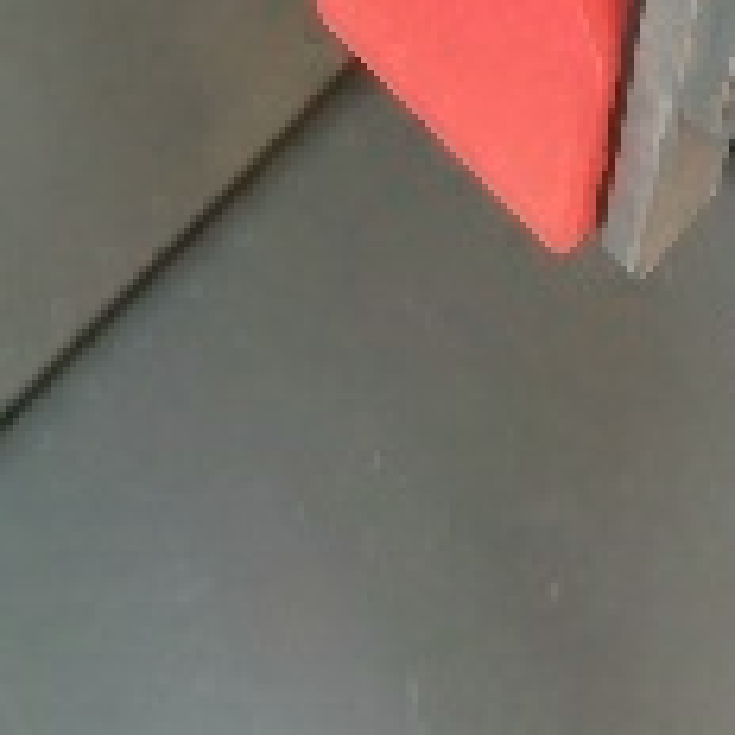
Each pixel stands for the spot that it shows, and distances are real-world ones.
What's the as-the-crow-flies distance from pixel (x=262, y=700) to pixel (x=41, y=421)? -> 9.8 cm
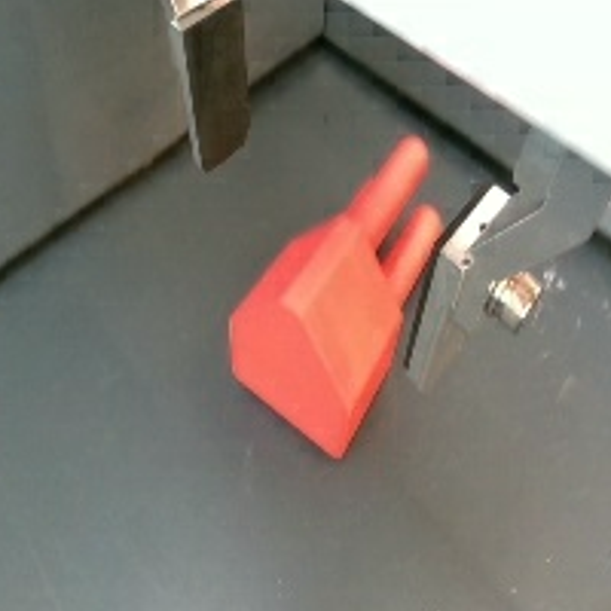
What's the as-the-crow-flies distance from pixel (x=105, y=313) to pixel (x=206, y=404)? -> 6.2 cm
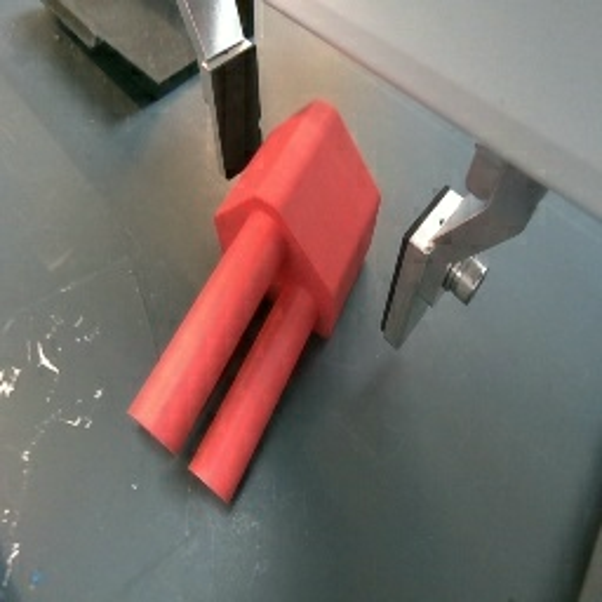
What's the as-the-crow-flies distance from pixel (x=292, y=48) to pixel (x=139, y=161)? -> 11.7 cm
